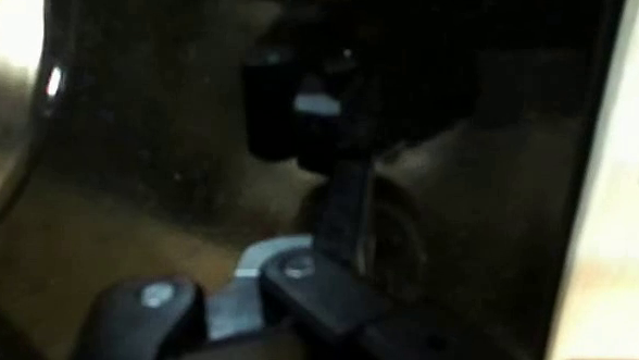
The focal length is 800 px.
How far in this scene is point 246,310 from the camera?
119mm

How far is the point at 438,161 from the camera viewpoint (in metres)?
0.16

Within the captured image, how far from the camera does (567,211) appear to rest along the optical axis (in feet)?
0.53

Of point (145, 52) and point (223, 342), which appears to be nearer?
point (223, 342)

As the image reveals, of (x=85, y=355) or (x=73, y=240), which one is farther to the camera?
(x=73, y=240)

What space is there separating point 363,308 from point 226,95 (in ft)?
0.21

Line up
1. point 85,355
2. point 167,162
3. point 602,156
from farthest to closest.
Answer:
point 167,162, point 602,156, point 85,355

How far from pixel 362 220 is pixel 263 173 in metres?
0.04

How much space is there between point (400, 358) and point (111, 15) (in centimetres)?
9.3

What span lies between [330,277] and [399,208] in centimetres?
5.1

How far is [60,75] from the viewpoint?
0.521 feet

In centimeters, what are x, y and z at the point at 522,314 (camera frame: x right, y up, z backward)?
(4.5, -3.0, -17.4)

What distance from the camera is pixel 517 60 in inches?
5.81

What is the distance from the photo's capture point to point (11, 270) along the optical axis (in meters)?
0.18

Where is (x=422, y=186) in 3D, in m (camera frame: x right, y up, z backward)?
(0.021, -0.001, -0.162)

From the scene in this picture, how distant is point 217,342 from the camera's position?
0.376 ft

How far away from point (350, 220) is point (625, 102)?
0.05 meters

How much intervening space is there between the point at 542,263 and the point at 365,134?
0.158ft

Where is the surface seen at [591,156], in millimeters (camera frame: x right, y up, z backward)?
(52, 4, -146)

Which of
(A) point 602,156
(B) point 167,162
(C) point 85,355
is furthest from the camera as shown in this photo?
(B) point 167,162

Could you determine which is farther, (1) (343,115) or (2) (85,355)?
(1) (343,115)

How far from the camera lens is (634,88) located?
0.448 ft

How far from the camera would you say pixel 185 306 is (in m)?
0.11
